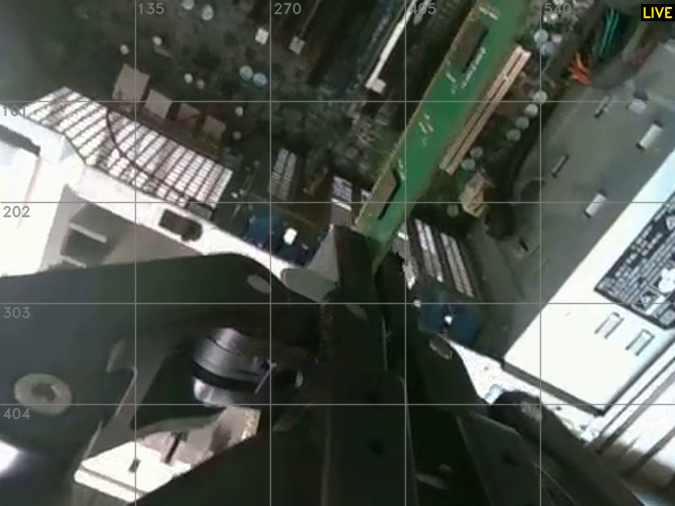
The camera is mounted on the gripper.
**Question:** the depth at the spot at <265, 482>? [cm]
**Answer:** roughly 7.9 centimetres

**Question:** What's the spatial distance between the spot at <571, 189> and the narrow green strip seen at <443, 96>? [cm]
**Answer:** roughly 21.4 centimetres

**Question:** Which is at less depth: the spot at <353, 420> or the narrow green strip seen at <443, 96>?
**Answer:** the spot at <353, 420>

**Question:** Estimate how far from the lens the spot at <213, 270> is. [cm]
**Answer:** roughly 11.1 centimetres

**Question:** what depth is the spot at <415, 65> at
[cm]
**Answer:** roughly 41.1 centimetres

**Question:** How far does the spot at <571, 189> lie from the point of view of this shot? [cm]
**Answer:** roughly 35.3 centimetres

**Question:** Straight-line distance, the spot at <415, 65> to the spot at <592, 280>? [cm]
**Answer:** roughly 18.0 centimetres

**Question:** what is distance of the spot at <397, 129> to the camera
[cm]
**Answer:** roughly 43.0 centimetres

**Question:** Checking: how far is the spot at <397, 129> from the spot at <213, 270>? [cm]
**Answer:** roughly 33.5 centimetres

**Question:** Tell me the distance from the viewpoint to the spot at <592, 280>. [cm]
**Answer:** roughly 31.0 centimetres

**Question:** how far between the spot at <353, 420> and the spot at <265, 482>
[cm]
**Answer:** roughly 1.5 centimetres

